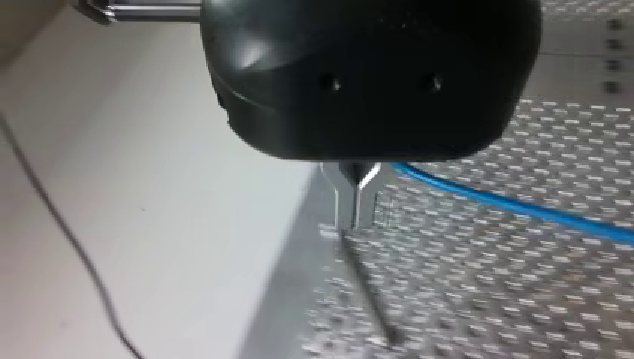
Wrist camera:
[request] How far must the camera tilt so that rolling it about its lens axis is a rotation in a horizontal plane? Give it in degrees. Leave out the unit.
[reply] 40
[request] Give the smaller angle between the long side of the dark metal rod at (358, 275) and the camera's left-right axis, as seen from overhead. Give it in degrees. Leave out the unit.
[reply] 70
